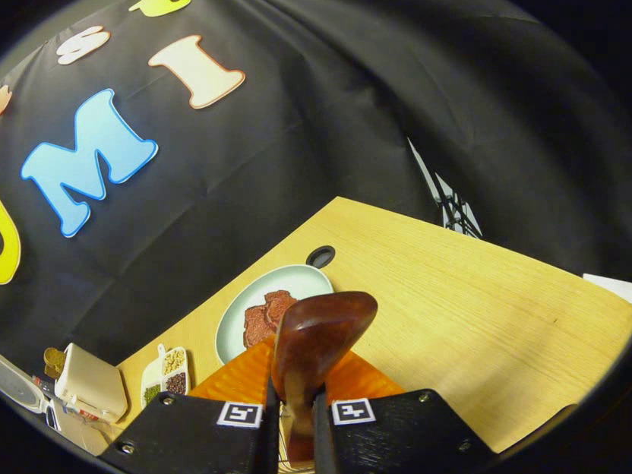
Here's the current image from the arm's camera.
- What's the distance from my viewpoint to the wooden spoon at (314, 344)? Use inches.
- About 2.6 in
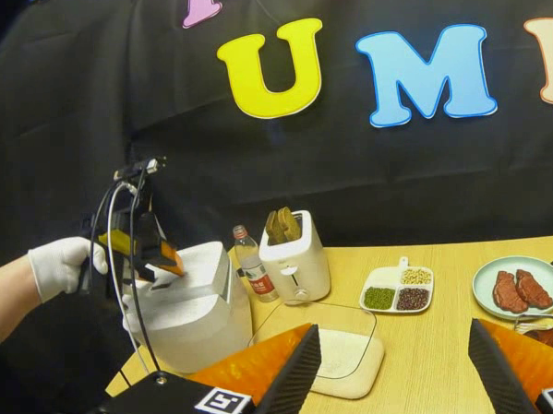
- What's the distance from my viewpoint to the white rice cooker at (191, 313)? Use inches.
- About 18.7 in
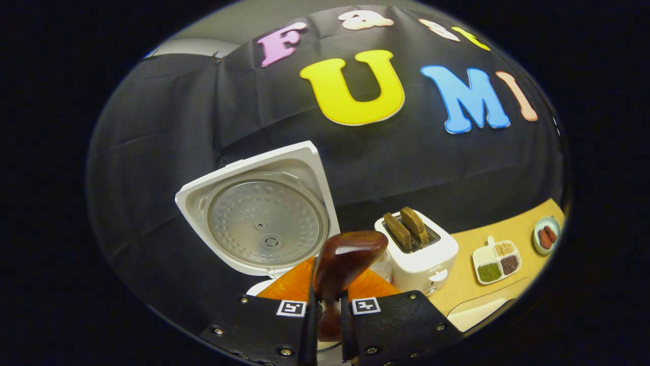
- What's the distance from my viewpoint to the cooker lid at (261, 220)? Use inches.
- About 8.1 in
